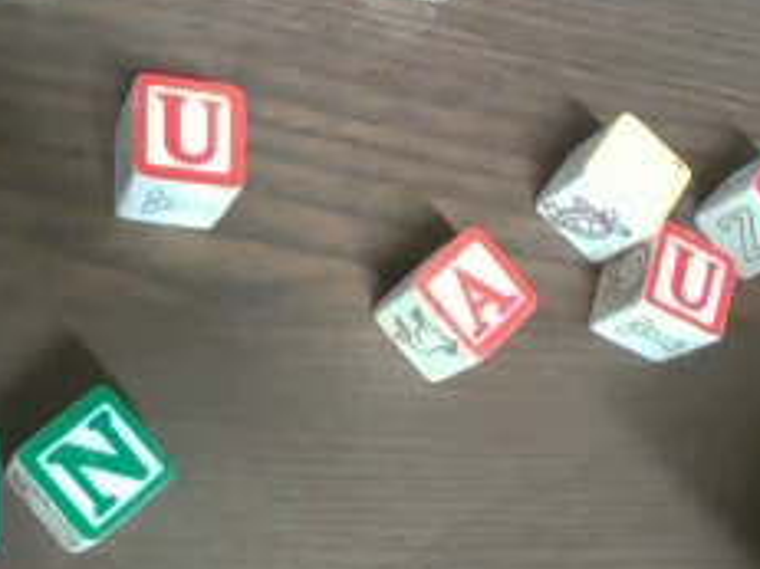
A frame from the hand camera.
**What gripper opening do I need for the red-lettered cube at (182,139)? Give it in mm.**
34 mm

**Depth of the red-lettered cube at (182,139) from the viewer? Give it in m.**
0.284 m

